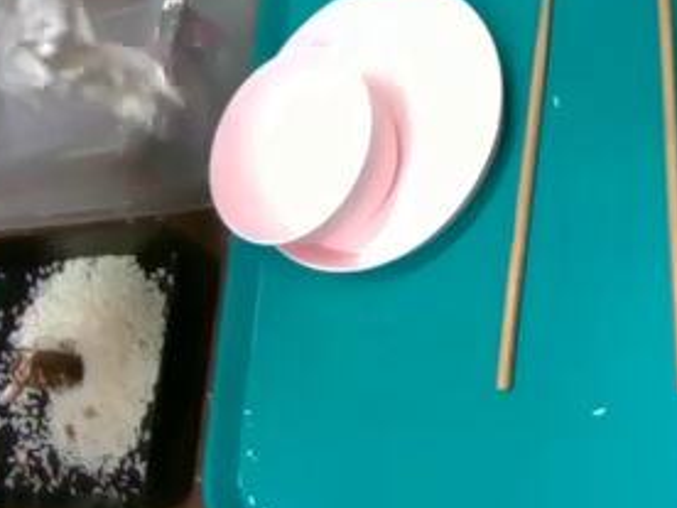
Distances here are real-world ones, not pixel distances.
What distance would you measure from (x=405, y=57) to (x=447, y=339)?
0.579 feet

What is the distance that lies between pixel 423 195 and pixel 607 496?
0.194m

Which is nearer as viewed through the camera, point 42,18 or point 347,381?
point 42,18

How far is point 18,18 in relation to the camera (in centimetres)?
43.3

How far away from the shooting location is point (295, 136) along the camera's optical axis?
19.10 inches

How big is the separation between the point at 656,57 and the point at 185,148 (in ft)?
0.954

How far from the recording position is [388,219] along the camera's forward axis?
1.545 ft

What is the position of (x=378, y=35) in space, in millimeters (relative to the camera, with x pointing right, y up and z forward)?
(27, 137, 505)

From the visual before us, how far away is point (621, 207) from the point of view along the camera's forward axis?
0.395 metres

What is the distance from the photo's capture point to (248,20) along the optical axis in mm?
576

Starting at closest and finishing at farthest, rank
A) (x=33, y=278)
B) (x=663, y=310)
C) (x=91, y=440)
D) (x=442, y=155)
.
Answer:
(x=663, y=310), (x=442, y=155), (x=91, y=440), (x=33, y=278)

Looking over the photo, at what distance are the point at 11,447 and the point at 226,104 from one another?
29.9cm

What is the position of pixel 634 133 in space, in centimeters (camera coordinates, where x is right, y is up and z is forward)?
(15.6, 6.4, 40.0)

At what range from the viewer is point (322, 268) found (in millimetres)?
486

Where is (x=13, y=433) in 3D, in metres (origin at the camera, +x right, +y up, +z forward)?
(-0.229, -0.130, 0.637)

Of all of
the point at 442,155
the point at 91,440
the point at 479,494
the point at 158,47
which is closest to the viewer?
the point at 479,494

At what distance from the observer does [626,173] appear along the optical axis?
0.398 m

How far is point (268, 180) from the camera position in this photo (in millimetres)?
492

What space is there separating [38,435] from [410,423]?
30.8 centimetres

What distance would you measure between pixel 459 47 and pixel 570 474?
248 millimetres

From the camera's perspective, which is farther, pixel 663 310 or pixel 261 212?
pixel 261 212

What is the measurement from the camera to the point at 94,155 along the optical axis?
51.3 centimetres

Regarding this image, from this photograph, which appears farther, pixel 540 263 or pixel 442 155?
pixel 442 155
